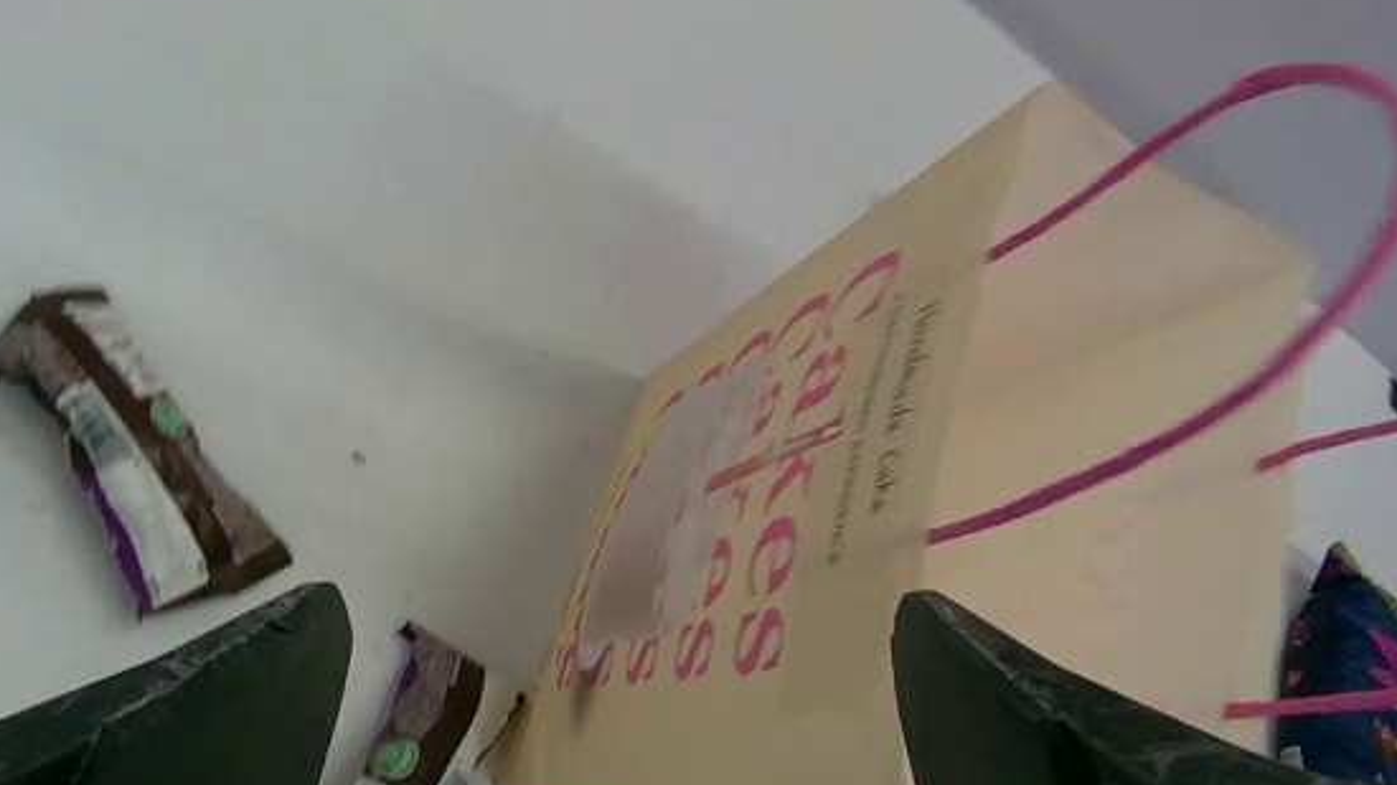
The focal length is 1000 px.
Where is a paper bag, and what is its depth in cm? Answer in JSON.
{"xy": [905, 384], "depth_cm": 26.0}
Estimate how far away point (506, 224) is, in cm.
47.9
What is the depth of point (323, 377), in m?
0.42
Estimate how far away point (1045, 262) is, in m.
0.30
